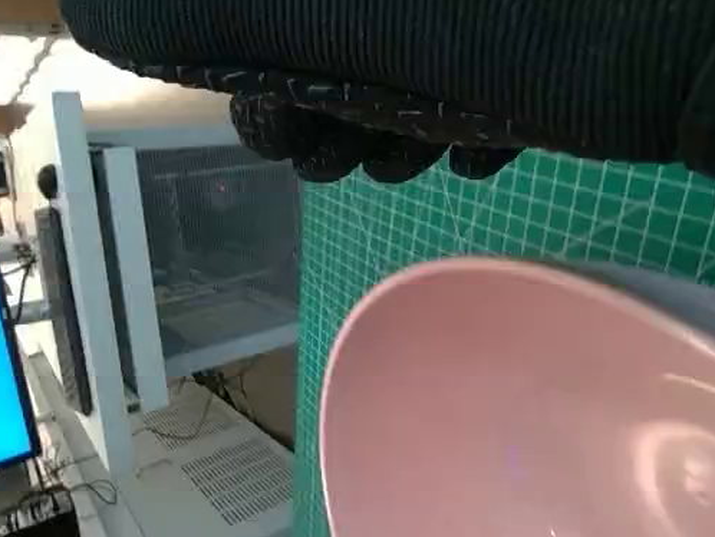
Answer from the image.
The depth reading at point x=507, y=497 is 177 millimeters.
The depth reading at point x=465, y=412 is 170 millimeters.
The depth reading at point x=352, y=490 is 182 millimeters.
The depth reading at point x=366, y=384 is 167 millimeters.
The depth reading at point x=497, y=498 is 178 millimeters.
